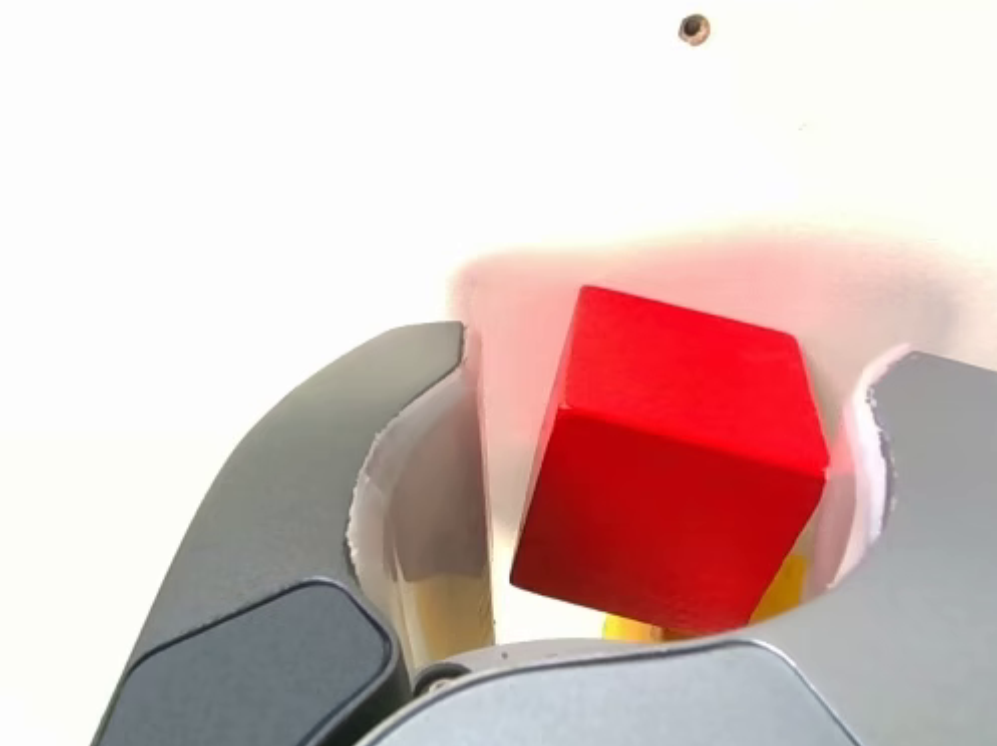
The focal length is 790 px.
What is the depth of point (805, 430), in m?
0.107
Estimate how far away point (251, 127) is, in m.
0.139
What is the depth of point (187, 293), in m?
0.162
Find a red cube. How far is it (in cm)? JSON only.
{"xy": [681, 458], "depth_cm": 10.2}
